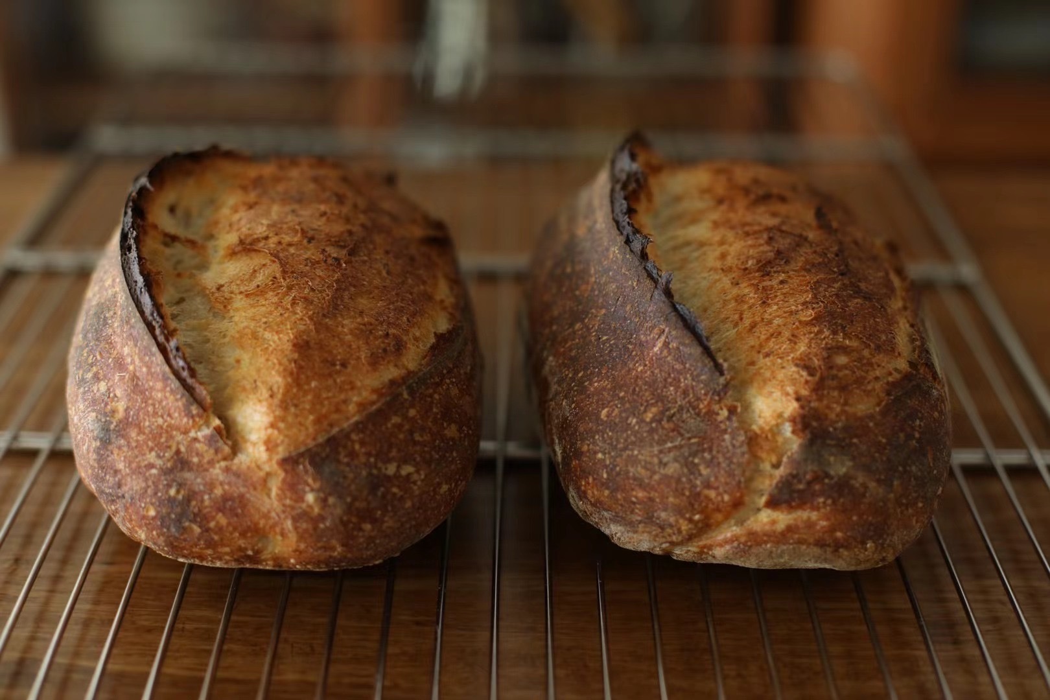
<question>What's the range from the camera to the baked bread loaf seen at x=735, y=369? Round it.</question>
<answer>about 55 cm</answer>
